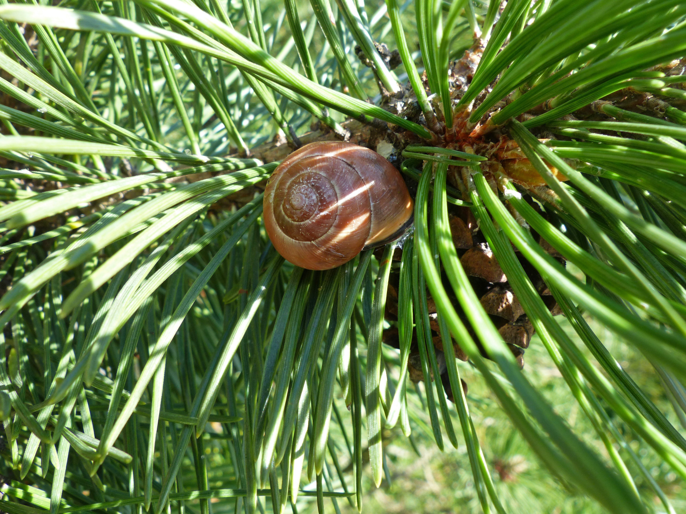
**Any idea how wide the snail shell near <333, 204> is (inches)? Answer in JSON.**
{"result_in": 0.8}

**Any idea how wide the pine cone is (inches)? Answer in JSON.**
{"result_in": 1.3}

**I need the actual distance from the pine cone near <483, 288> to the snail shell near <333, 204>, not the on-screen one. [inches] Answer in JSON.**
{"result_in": 1.2}

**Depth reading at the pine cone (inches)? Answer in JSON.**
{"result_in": 3.9}

